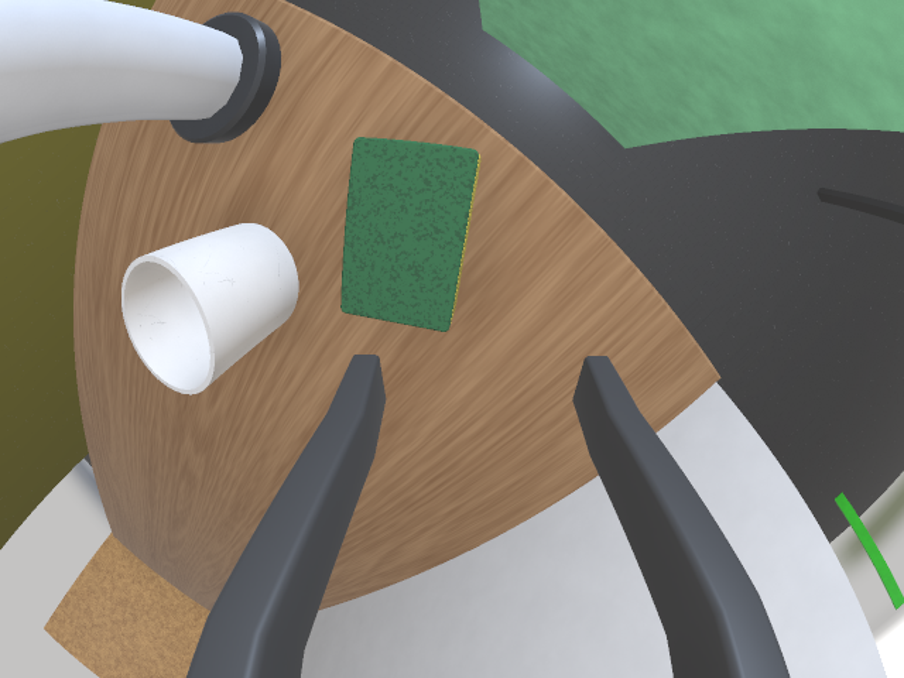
<question>Let me know if the spot at (116, 137) or the spot at (488, 509) is nearer to the fingertips. Reply in plain English.</question>
<answer>The spot at (488, 509) sits closer.</answer>
<question>Are the gripper fingertips closer than 5.8 cm to the mug at (226, 294)?</question>
<answer>no</answer>
<question>Horizontal alignment with the sponge at (407, 230) requires moving which way, left or right? Reply in plain English.</question>
<answer>Confirmed: left.</answer>
<question>distance camera the sponge at (407, 230)
Reply in plain English.</question>
<answer>The camera is 16.5 cm from the sponge at (407, 230).</answer>
<question>How should I move, left or right, to get my gripper in line with the spot at (141, 293)? Reply in plain English.</question>
<answer>My answer: left.</answer>
<question>Is the spot at (141, 293) beyond where the jaws end up after a 3 cm advance along their pointing direction?</question>
<answer>yes</answer>
